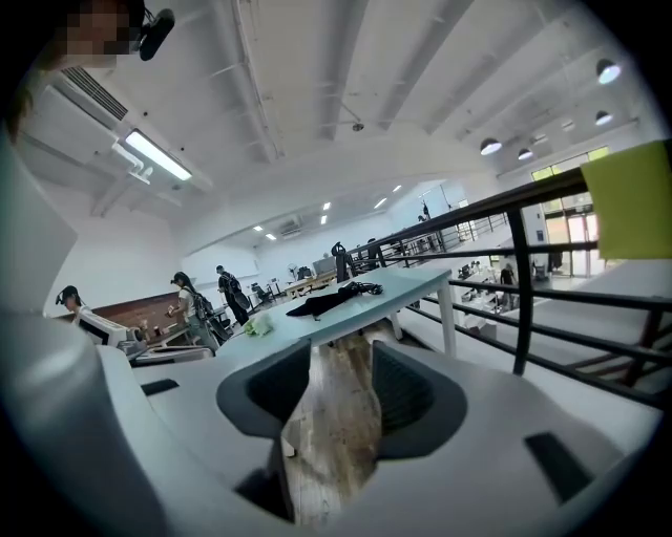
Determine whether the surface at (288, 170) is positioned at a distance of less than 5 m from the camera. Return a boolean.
True
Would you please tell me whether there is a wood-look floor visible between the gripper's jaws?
Yes, a wood-look floor is visible between the jaws.
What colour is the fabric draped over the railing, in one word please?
Green
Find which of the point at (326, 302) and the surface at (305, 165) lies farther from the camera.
The surface at (305, 165)
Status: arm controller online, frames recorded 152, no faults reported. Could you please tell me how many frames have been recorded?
152 frames
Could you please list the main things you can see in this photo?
I can see a table with a dark item on it, a metal railing, several people, ceiling lights and a cloth hanging at the right.
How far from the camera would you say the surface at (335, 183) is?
3.18 m
